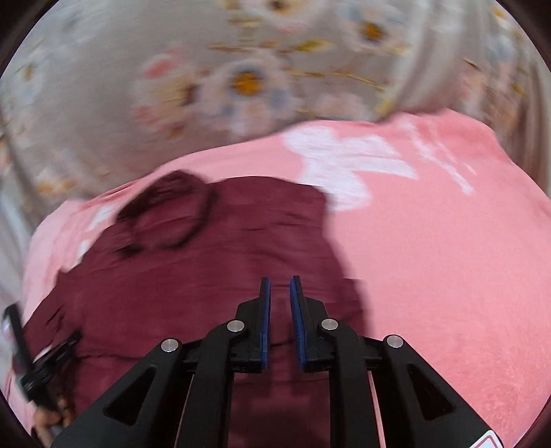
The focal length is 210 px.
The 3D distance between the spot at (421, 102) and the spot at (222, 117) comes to 0.501m.
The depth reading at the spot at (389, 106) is 0.408m.
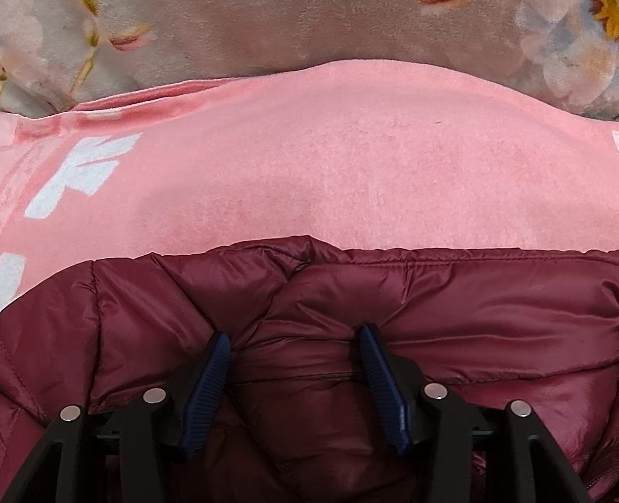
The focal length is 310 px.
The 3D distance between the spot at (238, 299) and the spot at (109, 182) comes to 0.139m.
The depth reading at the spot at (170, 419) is 0.065m.
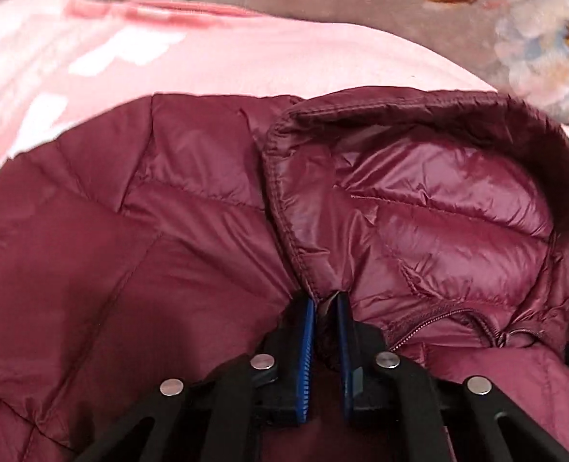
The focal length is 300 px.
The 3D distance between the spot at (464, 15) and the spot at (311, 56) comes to 0.177m.
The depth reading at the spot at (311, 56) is 0.211m.
